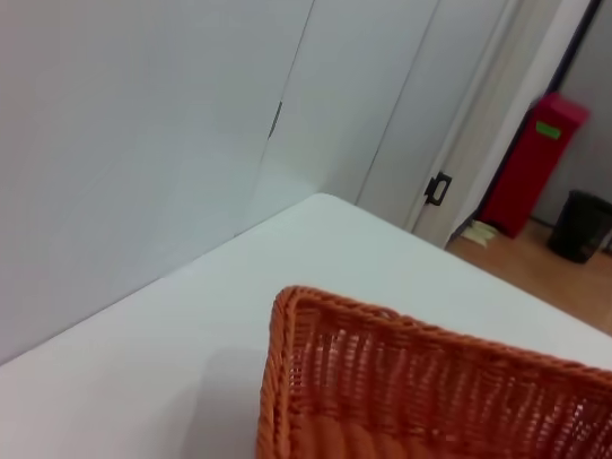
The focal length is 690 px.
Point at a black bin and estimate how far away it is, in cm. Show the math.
Location: (585, 224)
Edges: (569, 260), (598, 198)
Size in the image = √((598 − 569)² + (260 − 198)²) = 68 px
Actual size ≈ 33.1 cm
Distance from the camera = focal length × actual size ÷ size in the image = 690 × 33.1 ÷ 68 = 335.9 cm
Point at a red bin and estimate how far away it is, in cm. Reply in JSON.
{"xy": [536, 161], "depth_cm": 325.4}
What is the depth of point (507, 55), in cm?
241.8
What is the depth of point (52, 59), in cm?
36.4
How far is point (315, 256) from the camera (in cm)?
74.4
